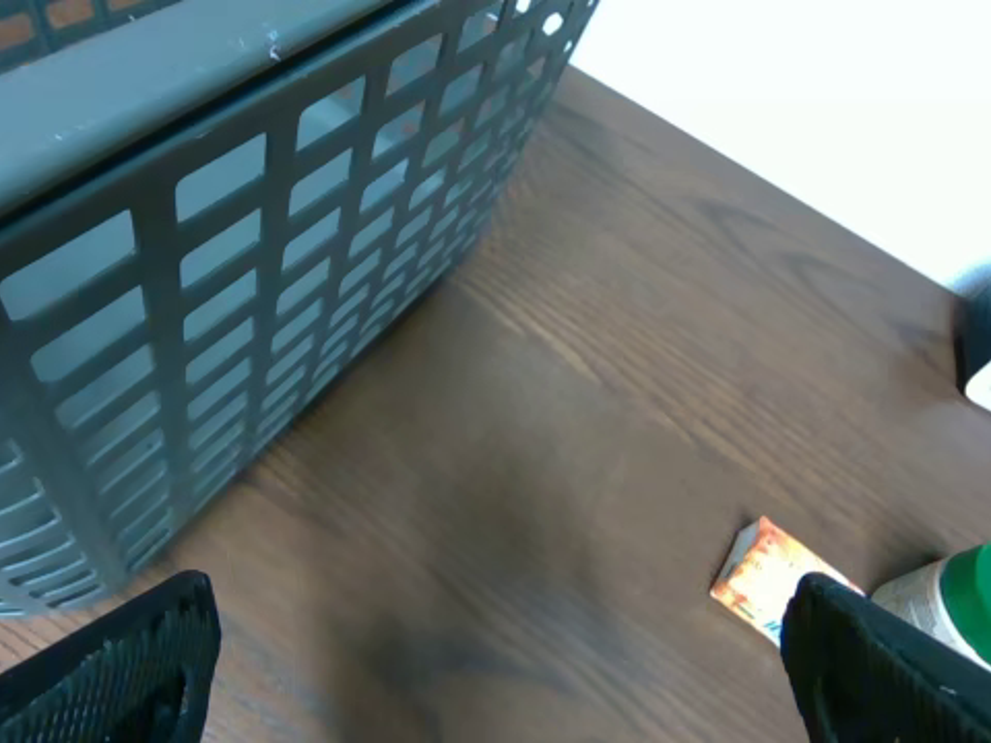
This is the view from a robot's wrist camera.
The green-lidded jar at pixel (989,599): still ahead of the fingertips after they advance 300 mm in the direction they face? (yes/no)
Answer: no
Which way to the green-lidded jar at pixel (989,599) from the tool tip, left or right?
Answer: right
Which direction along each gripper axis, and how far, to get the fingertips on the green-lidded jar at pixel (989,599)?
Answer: right: 244 mm, down: 173 mm, forward: 175 mm
